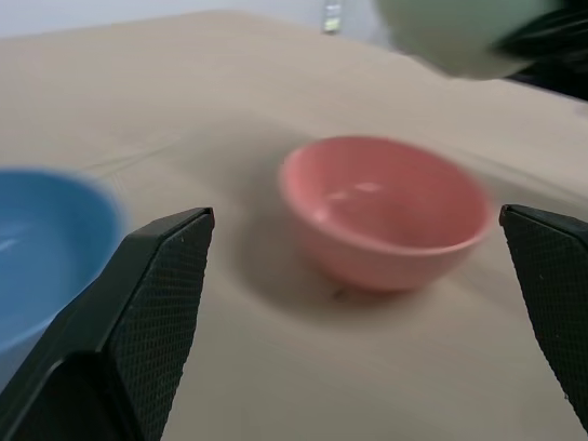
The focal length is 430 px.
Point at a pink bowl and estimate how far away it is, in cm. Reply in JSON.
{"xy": [387, 214], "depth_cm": 31.3}
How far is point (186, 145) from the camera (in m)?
0.392
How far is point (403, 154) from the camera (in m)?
0.313
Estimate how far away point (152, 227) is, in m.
0.083
